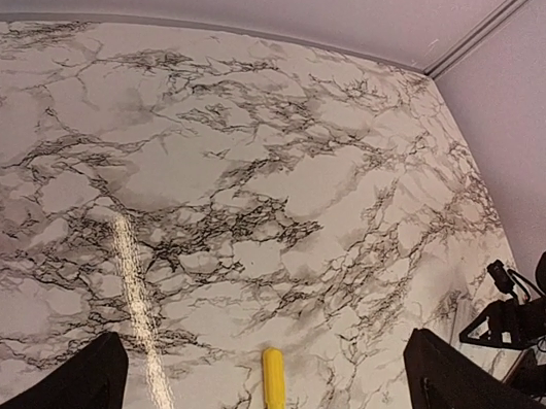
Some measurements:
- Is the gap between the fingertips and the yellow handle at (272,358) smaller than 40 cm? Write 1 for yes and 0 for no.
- 1
